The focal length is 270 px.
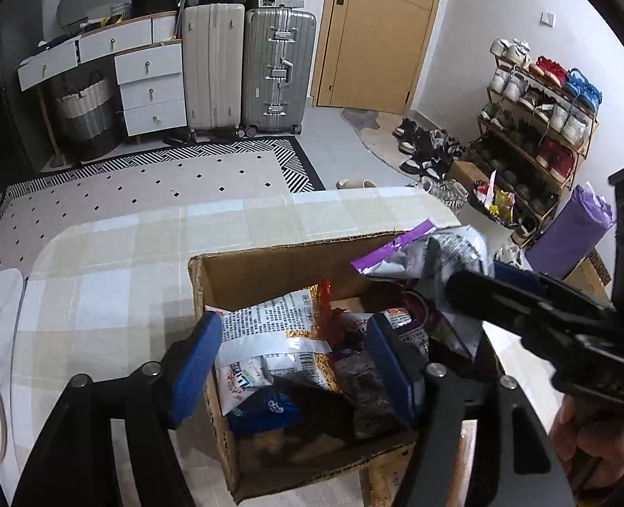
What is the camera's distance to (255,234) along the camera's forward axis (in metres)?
0.31

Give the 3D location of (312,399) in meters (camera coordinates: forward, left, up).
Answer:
(0.202, -0.002, -0.123)

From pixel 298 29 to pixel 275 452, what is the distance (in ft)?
4.70

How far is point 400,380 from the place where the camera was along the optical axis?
0.08 metres

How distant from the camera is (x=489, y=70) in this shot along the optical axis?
3.974 ft

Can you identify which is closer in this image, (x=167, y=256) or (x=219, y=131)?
(x=167, y=256)

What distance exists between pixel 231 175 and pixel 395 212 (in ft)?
2.87

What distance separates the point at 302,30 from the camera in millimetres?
938

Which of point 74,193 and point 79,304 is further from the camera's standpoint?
point 74,193

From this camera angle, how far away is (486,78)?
126.7 centimetres

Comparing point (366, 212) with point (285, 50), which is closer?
point (366, 212)

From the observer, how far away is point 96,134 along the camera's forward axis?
968 mm

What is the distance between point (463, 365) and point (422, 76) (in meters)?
2.45

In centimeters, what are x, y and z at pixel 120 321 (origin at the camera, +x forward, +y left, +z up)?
(21.1, 19.0, -7.0)

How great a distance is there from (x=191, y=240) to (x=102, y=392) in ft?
0.84

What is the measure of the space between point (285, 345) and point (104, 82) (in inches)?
61.17

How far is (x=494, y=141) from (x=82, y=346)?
6.355 feet

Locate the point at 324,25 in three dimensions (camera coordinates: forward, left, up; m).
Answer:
(1.315, -0.110, 1.531)

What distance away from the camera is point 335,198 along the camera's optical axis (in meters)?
0.38

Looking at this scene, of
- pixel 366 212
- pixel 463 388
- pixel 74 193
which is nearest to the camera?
pixel 463 388

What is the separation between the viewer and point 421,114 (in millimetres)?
2012

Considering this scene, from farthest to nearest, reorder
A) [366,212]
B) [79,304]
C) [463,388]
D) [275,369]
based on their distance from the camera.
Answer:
[366,212] > [79,304] > [275,369] > [463,388]

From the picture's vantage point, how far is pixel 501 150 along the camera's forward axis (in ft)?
4.09
